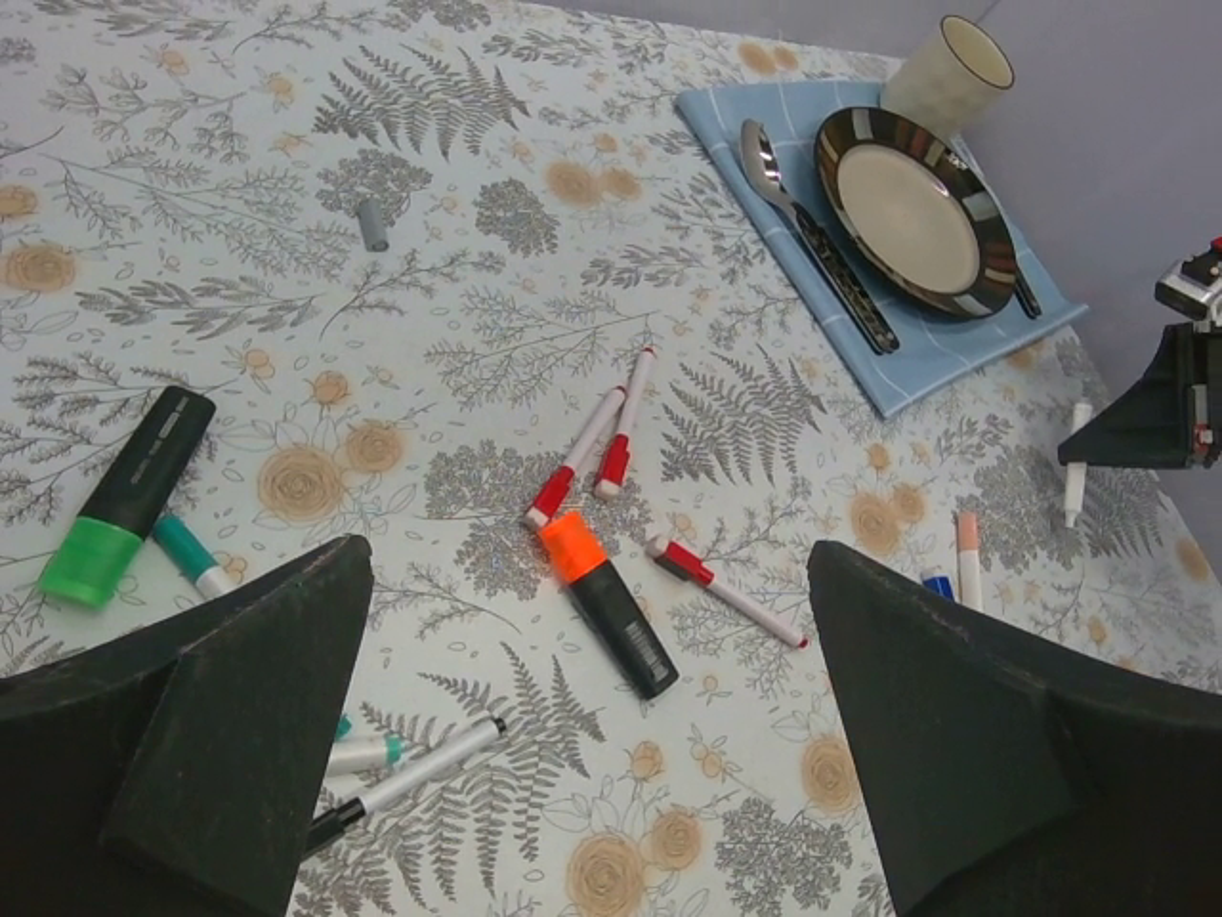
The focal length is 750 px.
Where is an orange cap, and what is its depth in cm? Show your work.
Location: (575, 549)
Edges: (554, 520), (586, 572)
Size in pixels = √((586 - 554)² + (572 - 520)²) = 61 px
Actual size ≈ 3.2 cm
Distance from the camera = focal length · actual size / size in pixels = 750 · 3.2 / 61 = 39.3 cm
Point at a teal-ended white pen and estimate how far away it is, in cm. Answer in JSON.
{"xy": [176, 539], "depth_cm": 32.4}
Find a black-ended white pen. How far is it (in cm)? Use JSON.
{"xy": [468, 744], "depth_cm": 34.0}
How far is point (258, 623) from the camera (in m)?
0.101
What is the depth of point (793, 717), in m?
0.424
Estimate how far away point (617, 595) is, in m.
0.391
